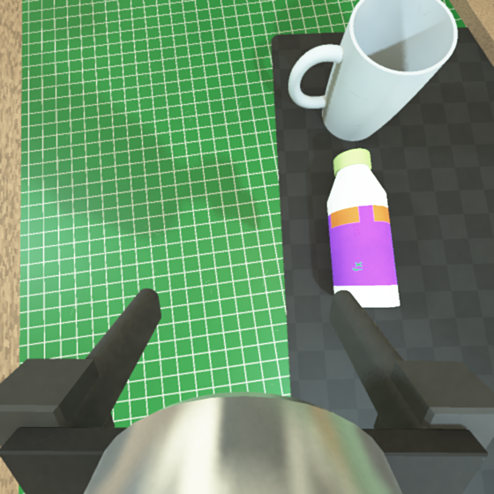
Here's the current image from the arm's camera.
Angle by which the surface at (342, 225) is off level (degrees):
55
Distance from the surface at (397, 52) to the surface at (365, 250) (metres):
0.181
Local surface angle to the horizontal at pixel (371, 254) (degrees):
8
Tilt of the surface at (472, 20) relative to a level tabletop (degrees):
90
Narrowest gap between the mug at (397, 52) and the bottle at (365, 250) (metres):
0.028
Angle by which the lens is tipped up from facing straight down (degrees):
9
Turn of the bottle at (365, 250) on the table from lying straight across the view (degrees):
89
